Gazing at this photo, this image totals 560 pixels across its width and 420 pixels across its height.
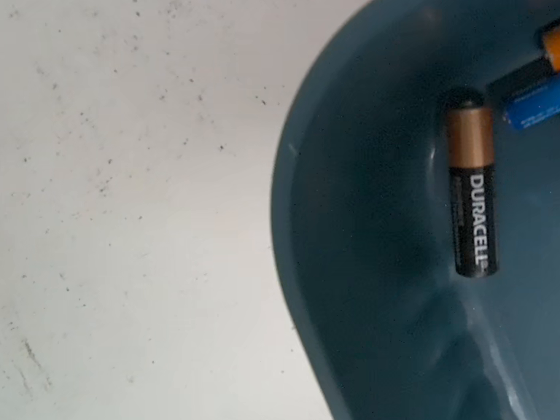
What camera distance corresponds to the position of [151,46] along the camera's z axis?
208 millimetres

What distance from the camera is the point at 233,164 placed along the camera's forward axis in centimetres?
19.9

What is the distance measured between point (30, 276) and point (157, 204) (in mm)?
89

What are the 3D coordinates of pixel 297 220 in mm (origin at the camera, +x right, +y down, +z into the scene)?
(5, 2, 111)

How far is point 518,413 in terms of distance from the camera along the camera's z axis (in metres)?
0.15

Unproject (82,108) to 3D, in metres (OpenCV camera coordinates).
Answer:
(-0.074, -0.039, 0.235)

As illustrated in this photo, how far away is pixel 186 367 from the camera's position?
0.24m

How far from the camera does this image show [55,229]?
26.2cm

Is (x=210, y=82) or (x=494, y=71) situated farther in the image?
(x=210, y=82)

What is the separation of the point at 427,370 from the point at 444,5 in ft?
0.30

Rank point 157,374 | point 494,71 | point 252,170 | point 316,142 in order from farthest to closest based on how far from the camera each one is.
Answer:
1. point 157,374
2. point 252,170
3. point 494,71
4. point 316,142

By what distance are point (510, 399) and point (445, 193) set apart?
70 mm

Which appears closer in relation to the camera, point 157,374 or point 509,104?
point 509,104

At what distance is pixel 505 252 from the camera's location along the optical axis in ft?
0.47

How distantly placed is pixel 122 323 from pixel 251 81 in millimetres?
125

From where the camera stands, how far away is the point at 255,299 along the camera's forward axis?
0.21 meters

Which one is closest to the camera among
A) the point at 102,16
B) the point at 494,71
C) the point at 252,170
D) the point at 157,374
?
the point at 494,71

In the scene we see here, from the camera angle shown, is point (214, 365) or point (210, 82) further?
point (214, 365)

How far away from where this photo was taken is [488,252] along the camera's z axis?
0.14m

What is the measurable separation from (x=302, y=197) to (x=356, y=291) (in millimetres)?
28

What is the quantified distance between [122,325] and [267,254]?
0.289 ft

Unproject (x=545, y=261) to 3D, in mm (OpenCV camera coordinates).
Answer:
(81, 15, 137)

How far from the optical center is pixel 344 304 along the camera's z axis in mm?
120
